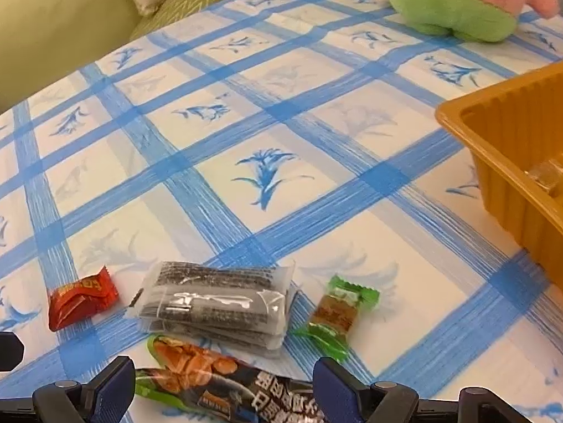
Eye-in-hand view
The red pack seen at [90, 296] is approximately 0.9 in in width.
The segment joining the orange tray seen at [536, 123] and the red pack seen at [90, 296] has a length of 12.5 in.
